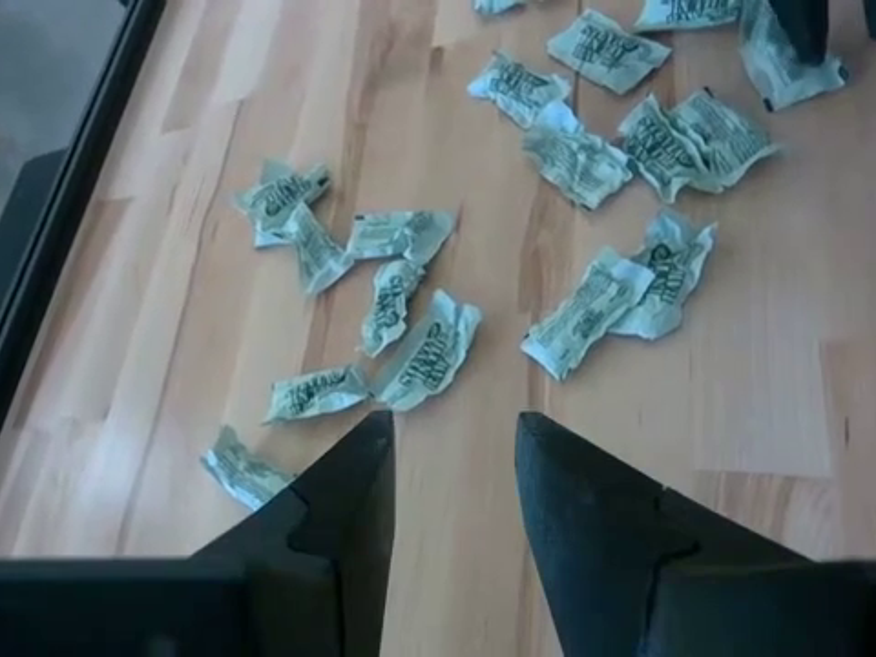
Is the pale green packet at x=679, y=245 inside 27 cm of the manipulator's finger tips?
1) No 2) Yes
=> 2
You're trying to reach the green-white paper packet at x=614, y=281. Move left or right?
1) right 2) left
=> 1
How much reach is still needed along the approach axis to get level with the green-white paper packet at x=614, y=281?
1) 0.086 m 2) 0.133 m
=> 2
